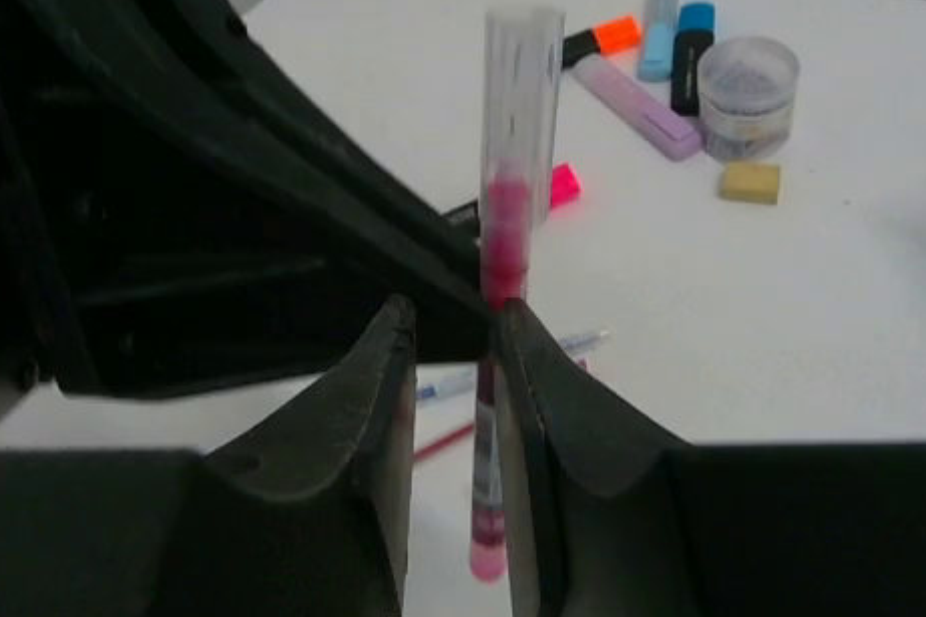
To center on the eraser at (748, 179), the arm must translate right.
From where the picture was taken, the eraser at (748, 179) is about 471mm away.
